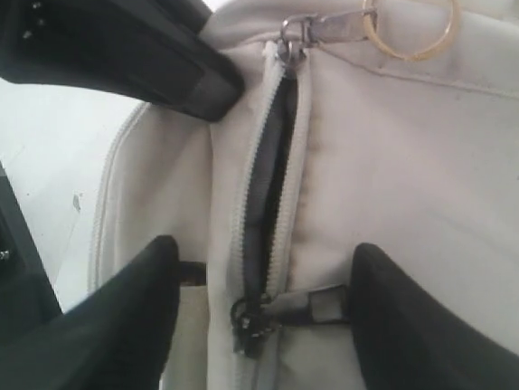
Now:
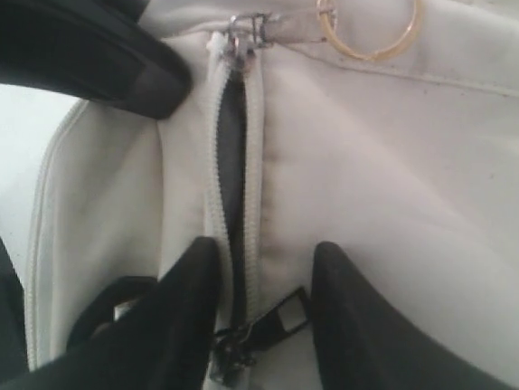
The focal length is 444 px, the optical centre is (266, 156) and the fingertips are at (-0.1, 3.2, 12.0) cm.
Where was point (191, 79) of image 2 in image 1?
[244, 85]
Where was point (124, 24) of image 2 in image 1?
[188, 36]
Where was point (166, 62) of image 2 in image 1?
[223, 70]
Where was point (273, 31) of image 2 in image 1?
[320, 31]
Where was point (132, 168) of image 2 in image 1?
[185, 166]
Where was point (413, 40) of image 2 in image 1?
[450, 43]
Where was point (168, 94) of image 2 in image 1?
[222, 98]
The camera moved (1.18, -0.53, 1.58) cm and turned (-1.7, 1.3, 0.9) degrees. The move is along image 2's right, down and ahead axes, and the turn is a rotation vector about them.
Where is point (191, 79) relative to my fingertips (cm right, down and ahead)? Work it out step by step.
In image 1: (244, 85)
Lens distortion: small
Corrected for the turn = (244, 85) rotated by (1.7, -1.3, -0.9) degrees = (233, 72)
Parallax in x = 233 - 191 = 42 px
Pixels from centre = 233 - 266 = -33 px
Depth = (focal length · move right - pixels from centre · move ahead) / parallax = (444 · 1.18 - (-33) · 1.58) / 42 = (523.92 - (-52.14)) / 42 = 576.06 / 42 = 13.7 cm
Right of the camera = (x - centre x) · depth / focal length = (191 - 266) · 13.7 / 444 = -2.3 cm
Down from the camera = (y - centre y) · depth / focal length = (79 - 156) · 13.7 / 444 = -2.4 cm
From the fingertips = (right, down, depth) - fingertips = (-2.3, -2.4, 13.7) - (-0.1, 3.2, 12.0) = (-2.2, -5.6, 1.7) cm
If I closed now, would that point be between the fingertips? no
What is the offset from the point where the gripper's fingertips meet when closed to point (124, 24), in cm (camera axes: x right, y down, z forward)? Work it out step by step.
In image 1: (188, 36)
Lens distortion: small
Corrected for the turn = (188, 36) rotated by (1.7, -1.3, -0.9) degrees = (175, 23)
Parallax in x = 175 - 124 = 51 px
Pixels from centre = 175 - 266 = -91 px
Depth = (focal length · move right - pixels from centre · move ahead) / parallax = (444 · 1.18 - (-91) · 1.58) / 51 = (523.92 - (-143.78)) / 51 = 667.7 / 51 = 13.1 cm
Right of the camera = (x - centre x) · depth / focal length = (124 - 266) · 13.1 / 444 = -4.2 cm
Down from the camera = (y - centre y) · depth / focal length = (24 - 156) · 13.1 / 444 = -3.9 cm
From the fingertips = (right, down, depth) - fingertips = (-4.2, -3.9, 13.1) - (-0.1, 3.2, 12.0) = (-4.1, -7.1, 1.1) cm
If I closed now, would that point be between the fingertips? no
